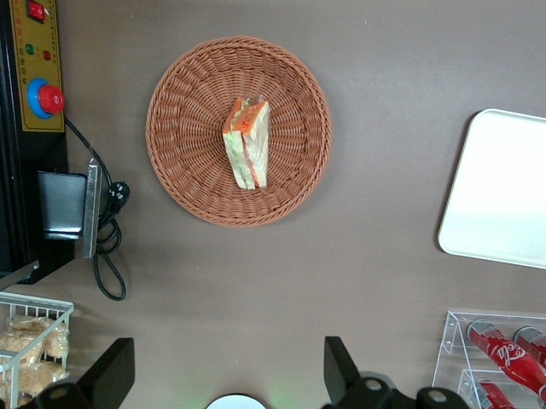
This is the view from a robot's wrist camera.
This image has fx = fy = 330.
(1) Across the image, toward the round reddish-brown wicker basket located at (189, 102), which way does the flat cream plastic tray located at (502, 204) need to go? Left or right?
Solution: Left.
(2) Quick check: is the round reddish-brown wicker basket located at (189, 102) less than 10 cm wide?
Solution: No.
(3) Is the flat cream plastic tray located at (502, 204) located up or down from the round reddish-brown wicker basket located at (189, 102), as seen in the picture?
Solution: Down.
